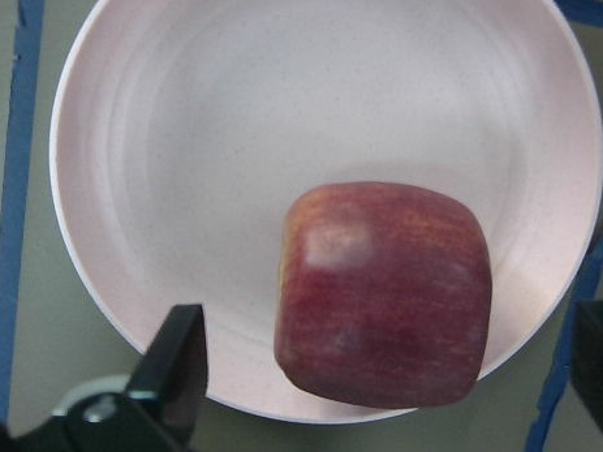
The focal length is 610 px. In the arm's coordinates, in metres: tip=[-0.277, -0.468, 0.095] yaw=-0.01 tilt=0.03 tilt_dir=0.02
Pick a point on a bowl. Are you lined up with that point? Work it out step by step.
Bowl: pixel (310, 35)
Going straight down, the gripper lands at: (382, 302)
Offset right in the image ≈ -0.021 m
Offset up in the image ≈ 0.075 m
Image right, in the arm's axes = (cos(yaw), sin(yaw)) = (cos(-0.01), sin(-0.01)) = (1.000, -0.010)
Image up, in the arm's axes = (-sin(yaw), cos(yaw)) = (0.010, 1.000)
Move = offset right × image right + offset up × image up = -0.021 × (1.000, -0.010) + 0.075 × (0.010, 1.000) = (-0.020, 0.075) m
Goal = tip + move = (-0.277, -0.468) + (-0.020, 0.075) = (-0.297, -0.393) m
Length of the move = √((-0.020)² + 0.075²) = 0.078 m
Lined up (within 0.02 m)? 0.078 ≥ 0.02, so no
